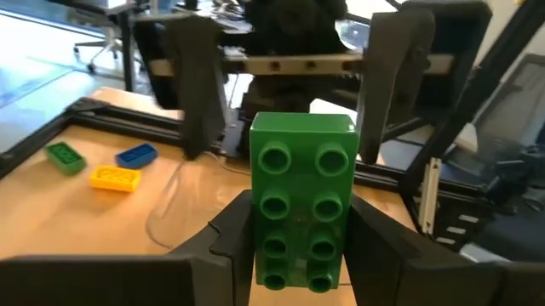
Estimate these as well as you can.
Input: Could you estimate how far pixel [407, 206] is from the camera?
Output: 60.6cm.
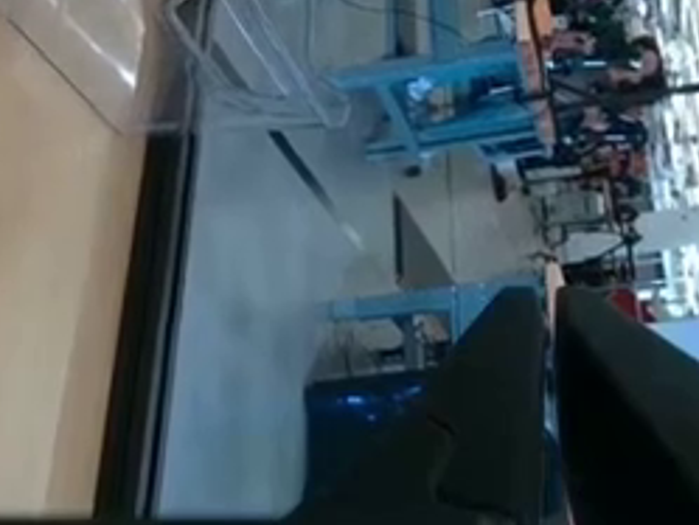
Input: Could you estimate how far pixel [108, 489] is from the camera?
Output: 40.5cm.
